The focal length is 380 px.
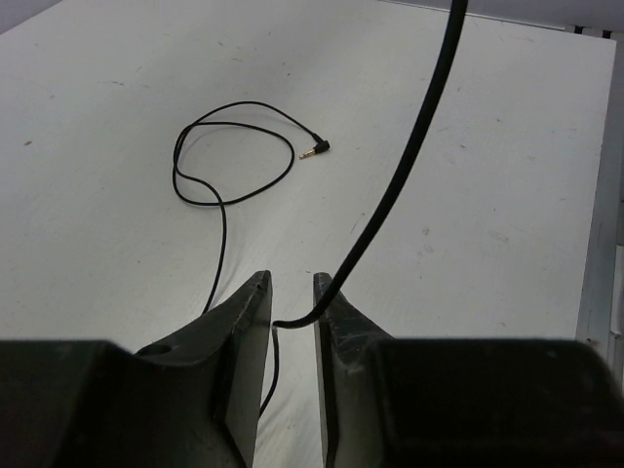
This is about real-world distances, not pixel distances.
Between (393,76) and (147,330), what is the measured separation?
0.333 m

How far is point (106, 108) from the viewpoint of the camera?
0.392 metres

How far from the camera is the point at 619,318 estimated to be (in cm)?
24.2

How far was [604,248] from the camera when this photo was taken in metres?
0.272

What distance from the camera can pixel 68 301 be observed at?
0.266 metres

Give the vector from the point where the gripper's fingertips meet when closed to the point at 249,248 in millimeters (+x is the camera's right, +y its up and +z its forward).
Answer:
(-36, 9, 134)

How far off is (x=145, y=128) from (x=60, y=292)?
0.177 m

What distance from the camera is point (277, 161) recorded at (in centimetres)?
33.3

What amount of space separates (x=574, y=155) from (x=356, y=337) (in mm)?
333

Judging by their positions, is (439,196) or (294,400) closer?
(294,400)

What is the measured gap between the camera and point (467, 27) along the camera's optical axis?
440mm

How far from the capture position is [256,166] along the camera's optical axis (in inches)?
13.05

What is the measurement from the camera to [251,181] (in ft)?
1.056

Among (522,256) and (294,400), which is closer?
(294,400)

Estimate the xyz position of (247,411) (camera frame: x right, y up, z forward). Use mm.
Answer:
(-16, -49, 107)

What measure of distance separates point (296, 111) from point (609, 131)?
0.943 ft

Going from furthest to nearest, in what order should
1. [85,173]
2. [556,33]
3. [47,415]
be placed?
[556,33] → [85,173] → [47,415]

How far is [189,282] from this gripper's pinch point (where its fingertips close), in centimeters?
14.3

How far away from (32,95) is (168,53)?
0.154m

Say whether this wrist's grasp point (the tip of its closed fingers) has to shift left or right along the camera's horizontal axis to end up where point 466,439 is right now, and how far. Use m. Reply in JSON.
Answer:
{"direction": "right", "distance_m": 0.018}

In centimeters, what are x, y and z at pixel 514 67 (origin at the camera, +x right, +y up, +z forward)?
(21.7, 17.6, 39.2)

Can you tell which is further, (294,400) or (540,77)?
(540,77)

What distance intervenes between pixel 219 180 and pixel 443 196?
0.600 feet

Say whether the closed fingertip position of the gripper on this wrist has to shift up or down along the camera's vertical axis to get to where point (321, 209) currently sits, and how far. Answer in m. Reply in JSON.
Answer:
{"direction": "up", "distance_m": 0.039}

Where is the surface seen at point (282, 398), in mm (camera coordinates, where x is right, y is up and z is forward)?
(-13, -93, 222)

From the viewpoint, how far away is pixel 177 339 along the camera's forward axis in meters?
0.082

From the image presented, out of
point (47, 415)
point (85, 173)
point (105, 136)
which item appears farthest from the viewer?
point (105, 136)
